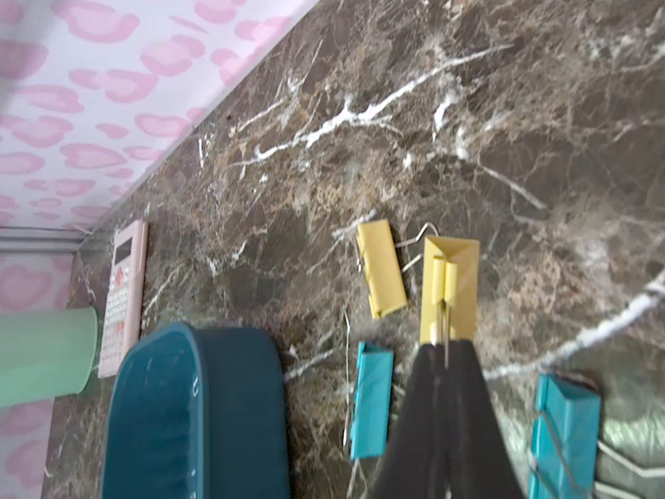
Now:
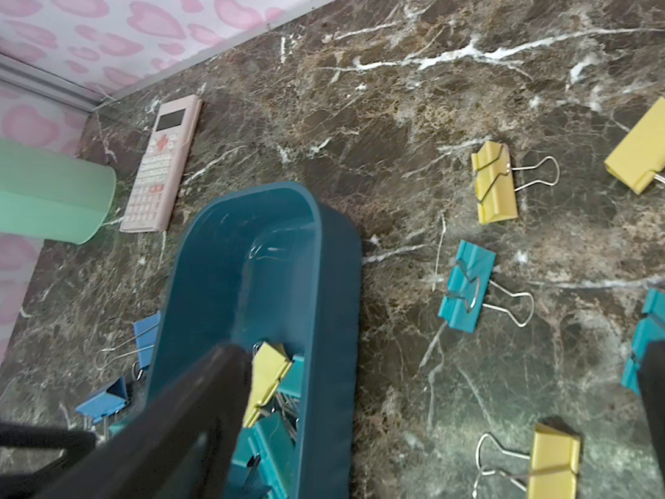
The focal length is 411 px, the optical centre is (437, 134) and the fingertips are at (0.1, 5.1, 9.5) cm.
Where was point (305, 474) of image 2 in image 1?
out of view
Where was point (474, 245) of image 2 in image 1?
[370, 347]
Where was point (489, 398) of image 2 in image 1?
out of view
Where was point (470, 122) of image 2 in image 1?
[355, 197]
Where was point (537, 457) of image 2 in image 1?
out of view
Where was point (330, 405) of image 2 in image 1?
out of view
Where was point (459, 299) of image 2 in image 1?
[360, 417]
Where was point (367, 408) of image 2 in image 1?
out of view
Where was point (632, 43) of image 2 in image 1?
[485, 68]
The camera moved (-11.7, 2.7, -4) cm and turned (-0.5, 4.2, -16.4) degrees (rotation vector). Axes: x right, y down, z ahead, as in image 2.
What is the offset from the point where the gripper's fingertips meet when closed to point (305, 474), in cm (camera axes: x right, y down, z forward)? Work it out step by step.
In image 1: out of view, so can't triangulate
Depth by eye ~ 23.2 cm
Right of the camera ~ -7.5 cm
Down from the camera ~ 18.0 cm
Offset = (right, down, depth) - fingertips = (-7.5, 18.0, 23.2) - (0.1, 5.1, 9.5) = (-7.6, 12.9, 13.7) cm
If I closed now, would that point be between the fingertips? no
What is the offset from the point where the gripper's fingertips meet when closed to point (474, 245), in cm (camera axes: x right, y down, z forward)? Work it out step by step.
In image 1: (370, 347)
Lens distortion: small
Without the rotation = (370, 347) rotated by (0.5, -4.2, 16.4) degrees = (281, 314)
Parallax in x = 281 - 474 = -193 px
Pixels from centre = 281 - 437 = -156 px
Depth = (focal length * move right - pixels from centre * move ahead) / parallax = (411 * (-11.7) - (-156) * (-4)) / (-193) = (-4808.7 - 624) / (-193) = -5432.7 / (-193) = 28.1 cm
Right of the camera ~ 2.5 cm
Down from the camera ~ 7.1 cm
Offset = (right, down, depth) - fingertips = (2.5, 7.1, 28.1) - (0.1, 5.1, 9.5) = (2.4, 2.0, 18.6) cm
If I closed now, would that point be between the fingertips? no
